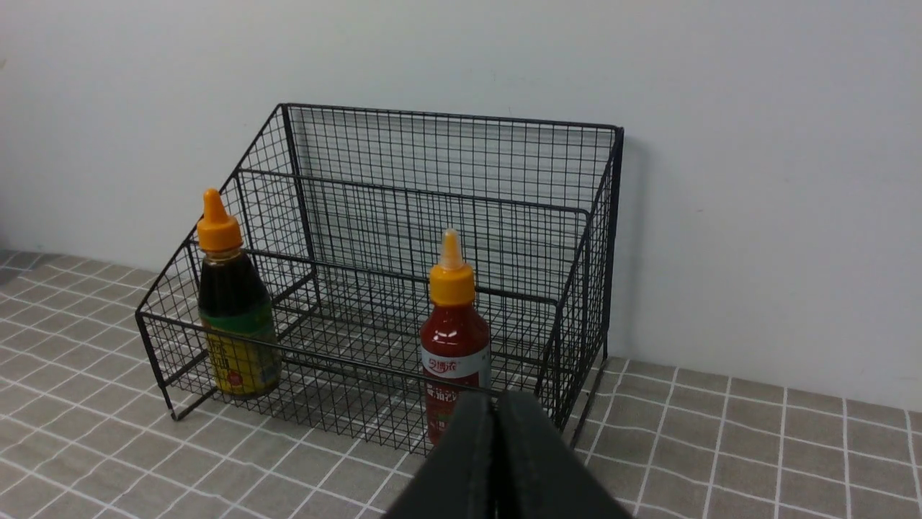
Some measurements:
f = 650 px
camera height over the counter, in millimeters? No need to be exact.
Approx. 404 millimetres
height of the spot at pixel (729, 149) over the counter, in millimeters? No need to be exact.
Approx. 225 millimetres
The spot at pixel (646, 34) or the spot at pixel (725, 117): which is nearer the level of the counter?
The spot at pixel (725, 117)
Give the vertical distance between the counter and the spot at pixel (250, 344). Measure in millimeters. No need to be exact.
Approx. 110 millimetres
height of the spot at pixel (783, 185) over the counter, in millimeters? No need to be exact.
Approx. 197 millimetres
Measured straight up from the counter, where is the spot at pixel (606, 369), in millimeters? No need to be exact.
Approx. 0 millimetres
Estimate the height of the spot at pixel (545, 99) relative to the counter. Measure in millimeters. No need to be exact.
Approx. 263 millimetres
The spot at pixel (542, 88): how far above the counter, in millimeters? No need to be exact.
Approx. 273 millimetres
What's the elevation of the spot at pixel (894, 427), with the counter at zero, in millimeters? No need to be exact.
Approx. 0 millimetres
